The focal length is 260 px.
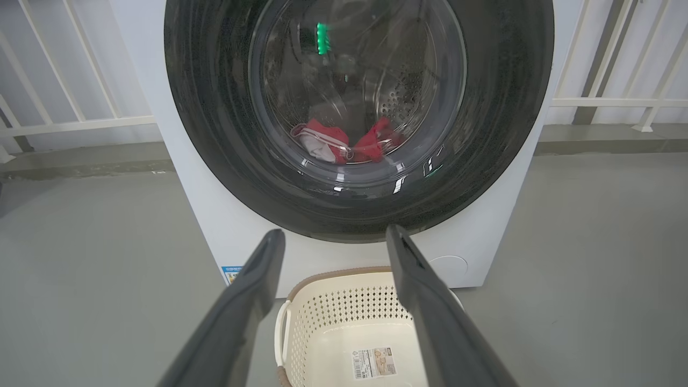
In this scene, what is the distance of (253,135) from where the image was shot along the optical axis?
0.37 m

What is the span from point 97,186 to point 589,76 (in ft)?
6.95

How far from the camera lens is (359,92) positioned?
428 millimetres

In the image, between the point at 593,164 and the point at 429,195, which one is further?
the point at 593,164

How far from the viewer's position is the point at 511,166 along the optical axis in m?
0.42

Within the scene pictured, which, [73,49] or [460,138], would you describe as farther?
[73,49]

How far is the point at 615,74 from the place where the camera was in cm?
102.5

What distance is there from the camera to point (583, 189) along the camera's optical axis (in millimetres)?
924

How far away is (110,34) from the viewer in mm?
849

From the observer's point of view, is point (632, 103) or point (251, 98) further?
point (632, 103)

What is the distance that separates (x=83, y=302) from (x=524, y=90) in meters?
0.97

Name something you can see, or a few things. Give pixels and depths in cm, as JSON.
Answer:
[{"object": "cream basket", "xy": [323, 323], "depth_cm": 52.5}, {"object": "white washing machine", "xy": [188, 177], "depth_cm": 40.6}, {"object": "white railing", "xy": [70, 123], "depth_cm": 99.9}]

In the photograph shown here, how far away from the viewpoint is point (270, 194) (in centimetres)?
39.5

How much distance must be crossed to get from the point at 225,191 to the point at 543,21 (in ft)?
1.54

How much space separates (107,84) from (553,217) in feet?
5.31

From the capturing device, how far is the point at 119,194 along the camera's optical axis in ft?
3.27

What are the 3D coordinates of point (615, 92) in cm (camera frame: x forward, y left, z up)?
(106.4, -116.0, 41.1)

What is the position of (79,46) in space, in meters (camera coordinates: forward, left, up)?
(0.860, 0.932, 0.500)
